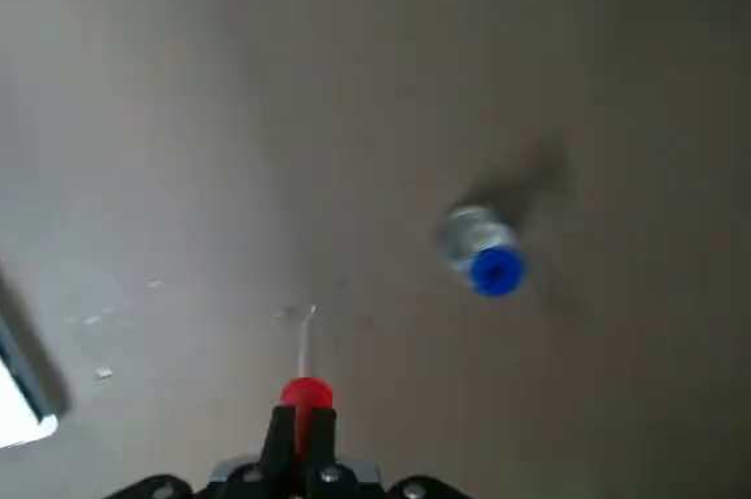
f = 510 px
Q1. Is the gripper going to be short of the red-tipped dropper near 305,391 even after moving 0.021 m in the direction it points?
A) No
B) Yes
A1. A) No

